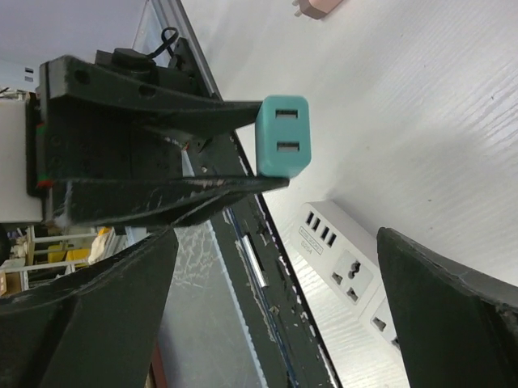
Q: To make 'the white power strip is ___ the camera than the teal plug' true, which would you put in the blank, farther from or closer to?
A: Farther from.
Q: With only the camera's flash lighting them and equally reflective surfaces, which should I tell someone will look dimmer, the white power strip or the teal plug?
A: The white power strip.
